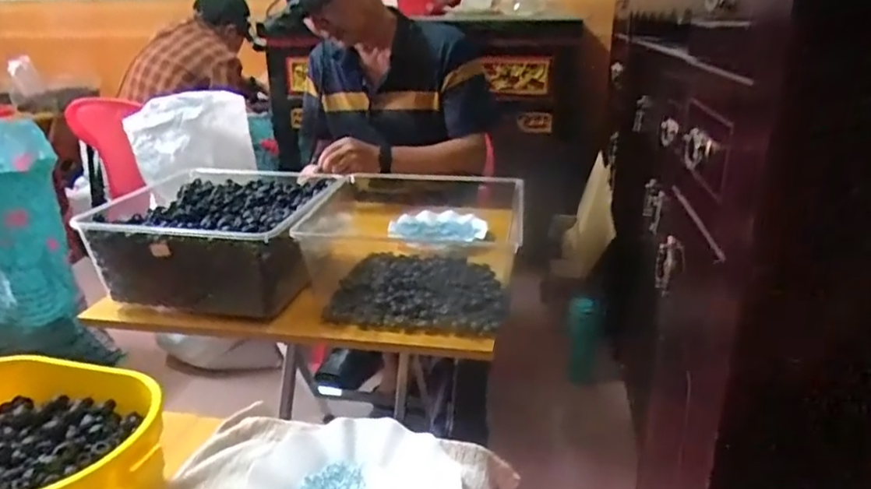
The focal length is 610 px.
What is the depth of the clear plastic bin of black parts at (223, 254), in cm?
96.5
